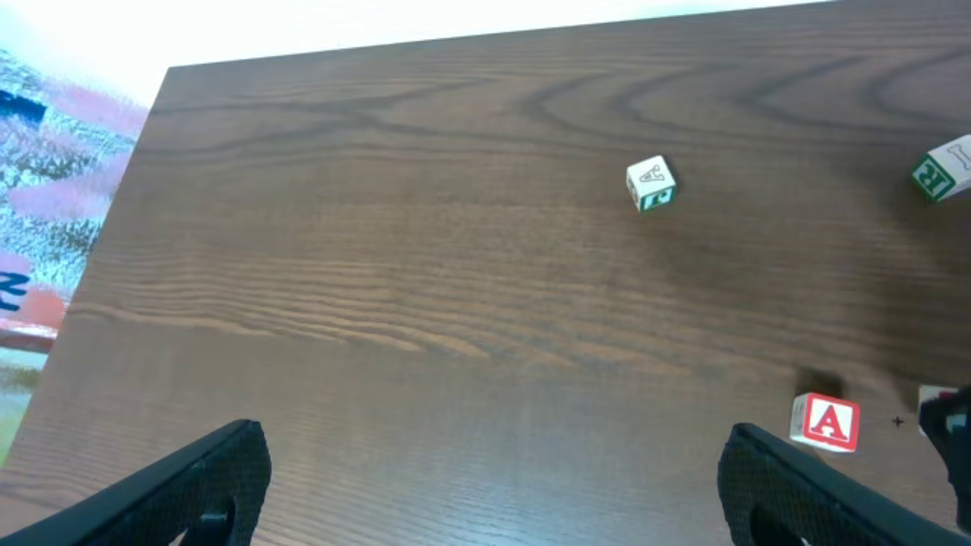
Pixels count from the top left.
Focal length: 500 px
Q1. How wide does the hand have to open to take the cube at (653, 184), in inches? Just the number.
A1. 1.3

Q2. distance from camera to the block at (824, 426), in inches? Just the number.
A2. 12.2

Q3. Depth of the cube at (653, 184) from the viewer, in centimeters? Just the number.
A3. 39.7

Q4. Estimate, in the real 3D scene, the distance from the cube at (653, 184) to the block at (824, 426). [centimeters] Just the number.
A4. 20.7

